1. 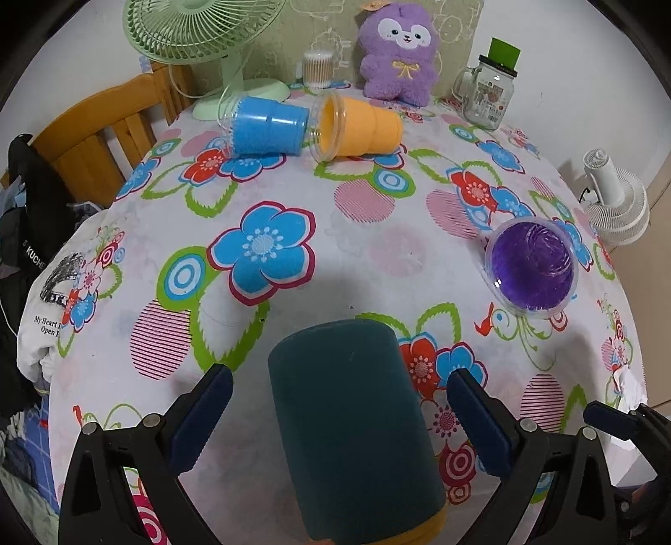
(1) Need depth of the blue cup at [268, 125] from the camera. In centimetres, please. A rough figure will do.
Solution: 20 centimetres.
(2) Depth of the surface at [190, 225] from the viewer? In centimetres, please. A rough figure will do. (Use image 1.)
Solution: 20 centimetres.
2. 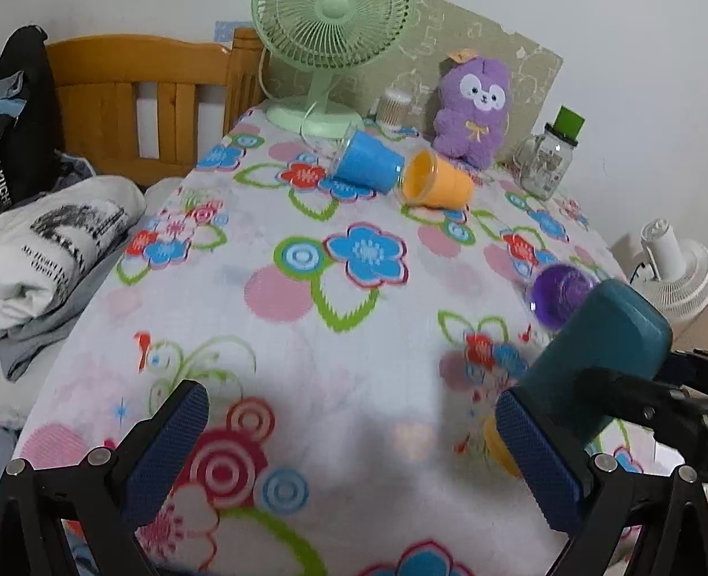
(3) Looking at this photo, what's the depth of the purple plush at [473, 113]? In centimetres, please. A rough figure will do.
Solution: 53 centimetres.
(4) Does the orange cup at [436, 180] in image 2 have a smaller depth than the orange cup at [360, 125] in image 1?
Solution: No.
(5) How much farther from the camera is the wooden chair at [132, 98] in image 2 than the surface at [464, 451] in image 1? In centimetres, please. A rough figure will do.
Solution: 44 centimetres.
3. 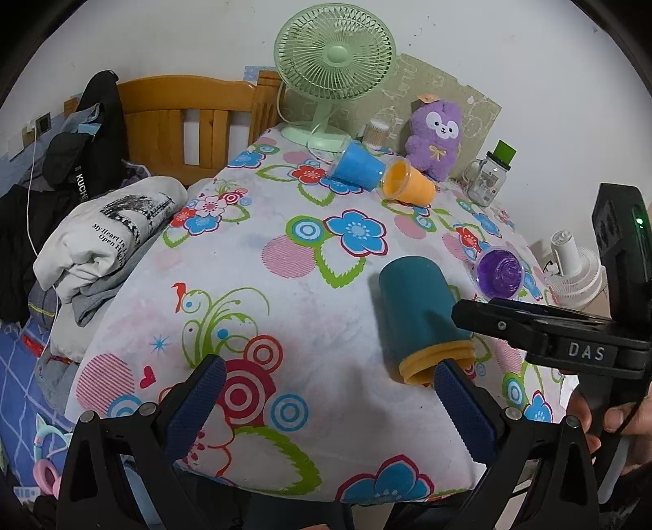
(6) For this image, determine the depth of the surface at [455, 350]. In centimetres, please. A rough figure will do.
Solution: 16 centimetres.
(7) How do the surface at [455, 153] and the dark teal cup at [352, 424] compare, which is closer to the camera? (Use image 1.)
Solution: The dark teal cup at [352, 424].
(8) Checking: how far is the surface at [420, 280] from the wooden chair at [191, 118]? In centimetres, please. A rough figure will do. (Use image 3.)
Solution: 77 centimetres.
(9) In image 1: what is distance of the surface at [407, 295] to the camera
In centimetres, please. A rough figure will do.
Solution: 18 centimetres.
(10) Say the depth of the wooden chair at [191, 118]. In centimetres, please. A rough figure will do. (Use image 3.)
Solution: 54 centimetres.
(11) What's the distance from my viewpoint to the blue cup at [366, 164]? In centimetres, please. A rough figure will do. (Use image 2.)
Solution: 39 centimetres.
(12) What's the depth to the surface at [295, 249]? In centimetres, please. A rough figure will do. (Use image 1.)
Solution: 19 centimetres.
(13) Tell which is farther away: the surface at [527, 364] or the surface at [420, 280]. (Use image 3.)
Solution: The surface at [527, 364].
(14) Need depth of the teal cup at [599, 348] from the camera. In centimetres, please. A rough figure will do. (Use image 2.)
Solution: 13 centimetres.
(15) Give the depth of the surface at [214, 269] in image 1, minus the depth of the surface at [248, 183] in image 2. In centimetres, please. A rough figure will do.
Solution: -20 centimetres.
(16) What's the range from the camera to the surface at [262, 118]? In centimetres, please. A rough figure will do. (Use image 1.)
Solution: 20 centimetres.
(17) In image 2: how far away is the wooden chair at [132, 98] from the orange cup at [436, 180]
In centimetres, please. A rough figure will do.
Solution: 68 centimetres.
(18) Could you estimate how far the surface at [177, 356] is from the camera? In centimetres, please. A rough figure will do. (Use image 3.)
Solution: 16 centimetres.
